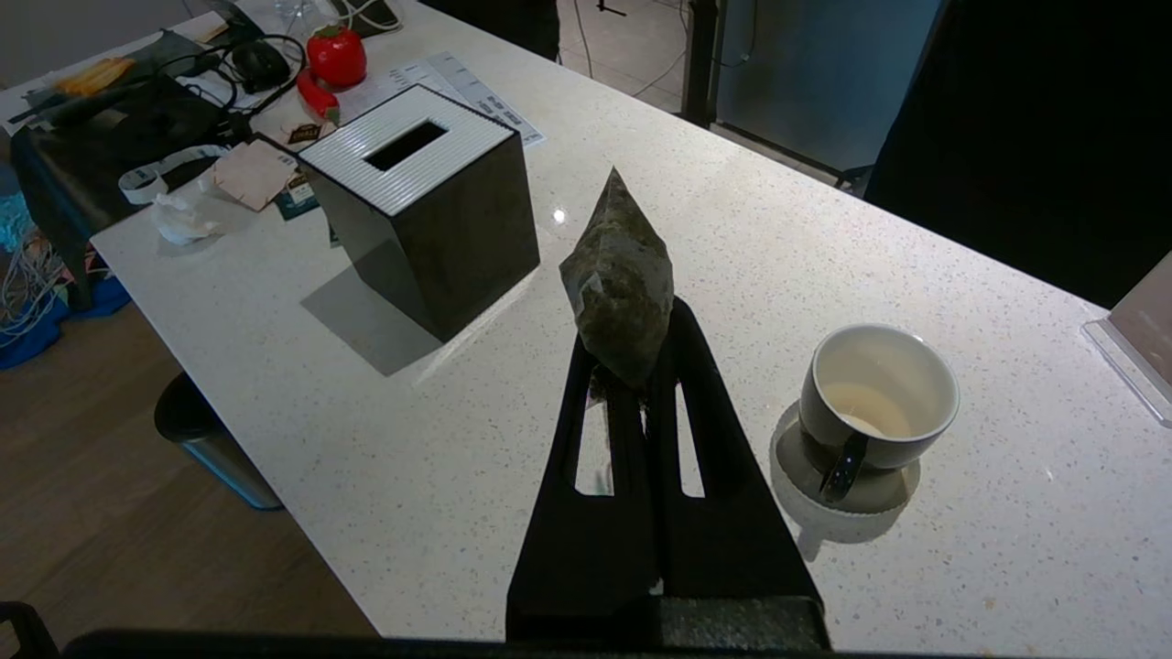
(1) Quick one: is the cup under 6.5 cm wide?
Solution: no
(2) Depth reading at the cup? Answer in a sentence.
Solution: From the viewpoint of this photo, the cup is 41.1 cm away.
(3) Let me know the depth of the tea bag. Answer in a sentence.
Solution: The z-distance from the camera to the tea bag is 9.5 cm.
